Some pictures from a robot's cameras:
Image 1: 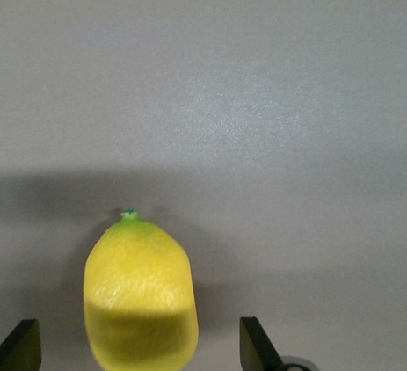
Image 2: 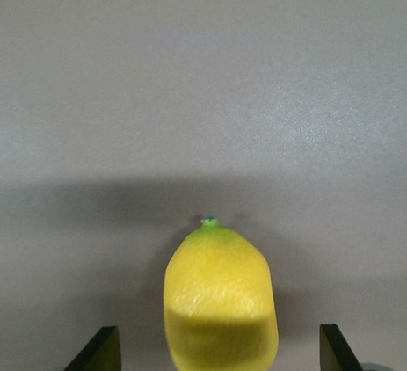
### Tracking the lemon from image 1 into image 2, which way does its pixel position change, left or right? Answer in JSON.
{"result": "right"}

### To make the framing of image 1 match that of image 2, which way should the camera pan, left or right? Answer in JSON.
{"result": "left"}

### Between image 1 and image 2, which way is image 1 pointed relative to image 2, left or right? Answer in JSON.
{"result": "right"}

